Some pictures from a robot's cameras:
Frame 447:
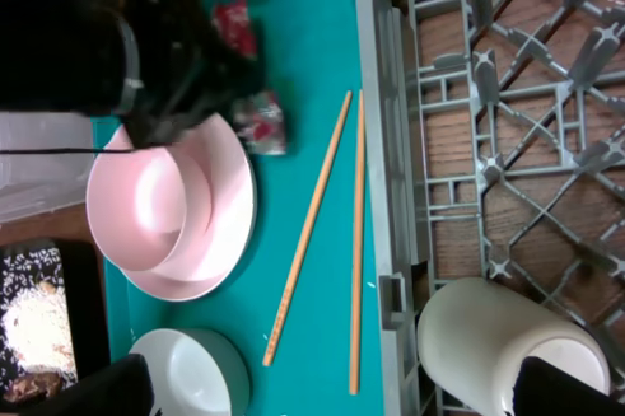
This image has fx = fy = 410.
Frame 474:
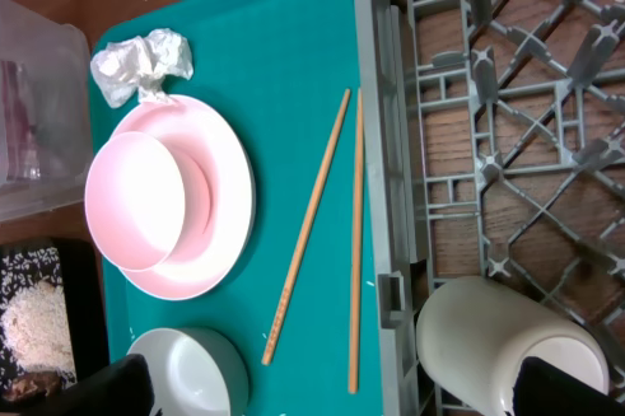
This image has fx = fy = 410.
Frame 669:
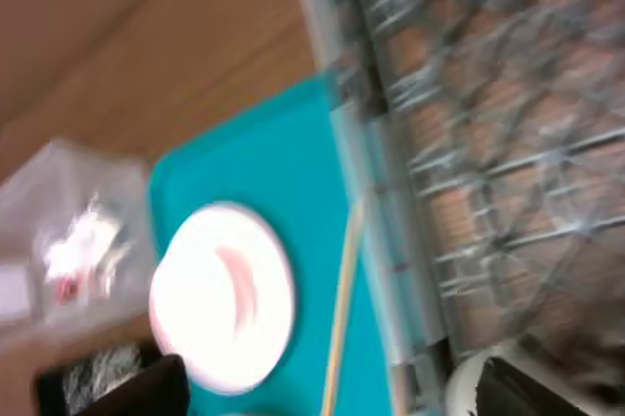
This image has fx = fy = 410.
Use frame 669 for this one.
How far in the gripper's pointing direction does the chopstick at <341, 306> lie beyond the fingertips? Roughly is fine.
Approximately 236 mm
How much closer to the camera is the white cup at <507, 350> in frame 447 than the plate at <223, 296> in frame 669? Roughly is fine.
207 mm
